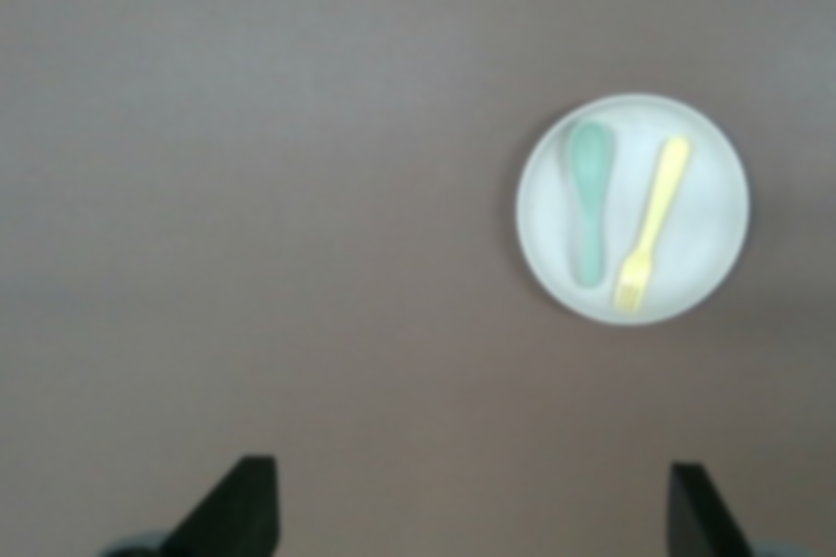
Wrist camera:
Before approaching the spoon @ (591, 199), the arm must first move 7.6 cm to the right and 6.8 cm up.
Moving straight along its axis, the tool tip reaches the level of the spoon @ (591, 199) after 42.6 cm.
